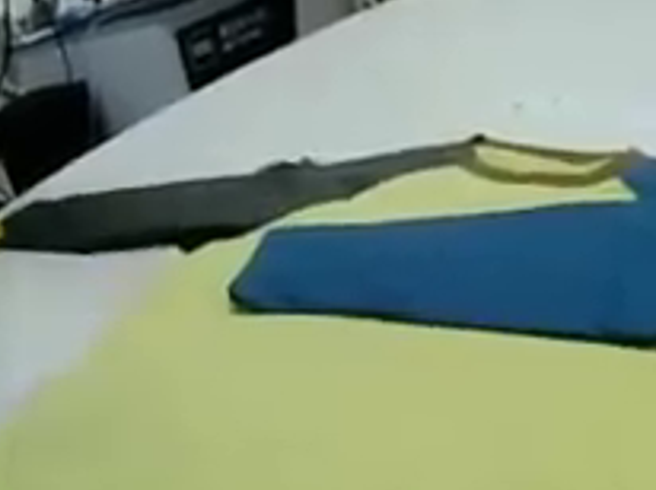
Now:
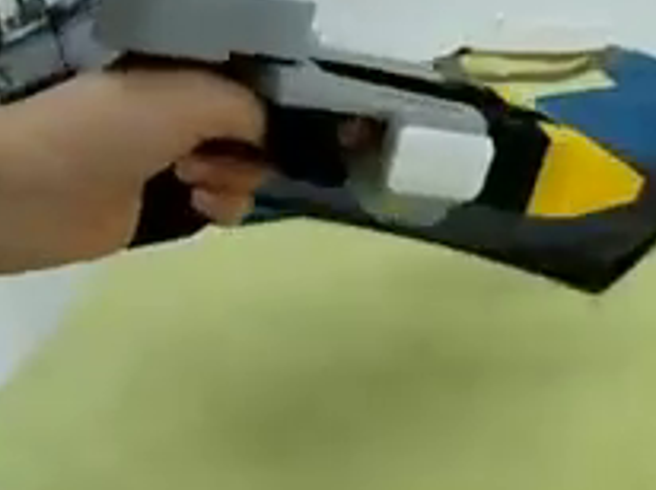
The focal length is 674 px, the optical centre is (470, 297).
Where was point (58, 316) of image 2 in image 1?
[48, 383]
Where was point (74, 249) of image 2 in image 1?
moved
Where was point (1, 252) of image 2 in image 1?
moved
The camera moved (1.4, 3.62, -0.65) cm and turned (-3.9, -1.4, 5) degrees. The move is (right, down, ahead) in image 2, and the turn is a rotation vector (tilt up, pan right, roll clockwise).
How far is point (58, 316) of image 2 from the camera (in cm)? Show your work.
Match in image 1: (48, 383)
Lens distortion: too large to triangulate
Depth by eye ≈ 34.7 cm
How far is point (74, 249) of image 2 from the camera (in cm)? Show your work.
Match in image 1: it moved, so can't triangulate
Depth by eye ≈ 17.0 cm
